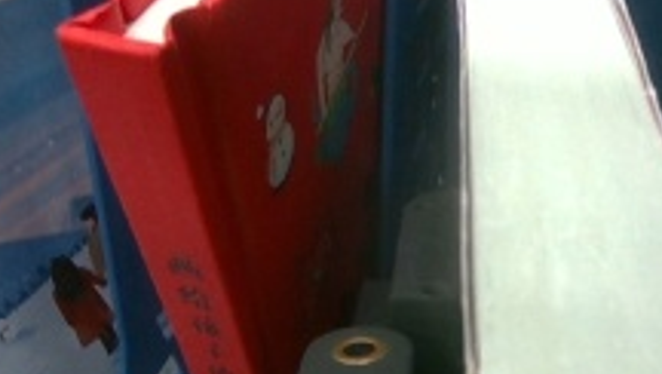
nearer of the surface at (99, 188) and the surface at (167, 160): surface at (167, 160)
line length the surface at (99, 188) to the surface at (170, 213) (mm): 126
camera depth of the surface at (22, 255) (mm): 246
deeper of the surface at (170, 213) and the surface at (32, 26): surface at (32, 26)
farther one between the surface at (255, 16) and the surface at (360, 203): surface at (360, 203)
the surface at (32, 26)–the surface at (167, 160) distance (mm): 178
